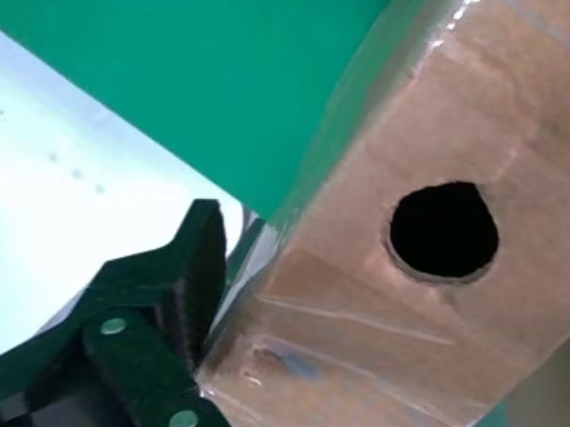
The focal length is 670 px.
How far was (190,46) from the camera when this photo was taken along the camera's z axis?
0.375 m

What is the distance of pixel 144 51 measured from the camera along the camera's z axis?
15.20 inches

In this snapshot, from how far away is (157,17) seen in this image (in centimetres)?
37.2

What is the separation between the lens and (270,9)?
34.8 centimetres
